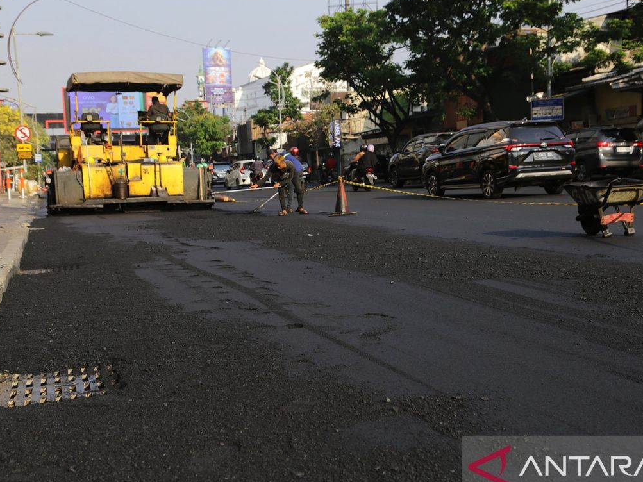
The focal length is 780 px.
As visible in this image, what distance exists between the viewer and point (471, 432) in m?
3.49

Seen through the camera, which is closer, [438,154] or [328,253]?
[328,253]

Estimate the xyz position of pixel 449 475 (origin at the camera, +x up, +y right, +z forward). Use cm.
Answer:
(-93, 51, 307)

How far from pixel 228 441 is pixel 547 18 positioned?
32.5 m

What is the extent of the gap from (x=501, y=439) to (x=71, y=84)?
757 inches

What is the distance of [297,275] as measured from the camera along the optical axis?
8556 millimetres

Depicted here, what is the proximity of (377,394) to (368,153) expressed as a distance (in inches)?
1086

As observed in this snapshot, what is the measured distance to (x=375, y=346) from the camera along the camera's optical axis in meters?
5.16

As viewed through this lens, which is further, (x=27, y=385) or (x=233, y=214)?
(x=233, y=214)

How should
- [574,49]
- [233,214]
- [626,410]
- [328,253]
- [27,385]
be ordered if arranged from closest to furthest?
[626,410], [27,385], [328,253], [233,214], [574,49]

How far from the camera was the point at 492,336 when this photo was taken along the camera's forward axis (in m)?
5.30

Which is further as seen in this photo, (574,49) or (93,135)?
(574,49)

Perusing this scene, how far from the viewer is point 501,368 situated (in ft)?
14.7

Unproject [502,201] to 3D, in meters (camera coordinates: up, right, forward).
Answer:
(0.94, 4.34, 18.57)

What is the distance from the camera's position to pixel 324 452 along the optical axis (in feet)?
11.0

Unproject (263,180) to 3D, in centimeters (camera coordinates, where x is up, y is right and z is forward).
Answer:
(148, -141, 1912)

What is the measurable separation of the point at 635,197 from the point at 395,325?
5.64m

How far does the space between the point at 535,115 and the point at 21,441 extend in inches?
1125

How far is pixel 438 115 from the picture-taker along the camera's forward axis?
44.6 m

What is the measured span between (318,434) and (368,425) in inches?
9.8

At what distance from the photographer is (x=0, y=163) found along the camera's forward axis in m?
56.8

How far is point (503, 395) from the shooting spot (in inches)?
157

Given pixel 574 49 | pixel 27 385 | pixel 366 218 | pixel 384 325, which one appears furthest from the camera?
pixel 574 49
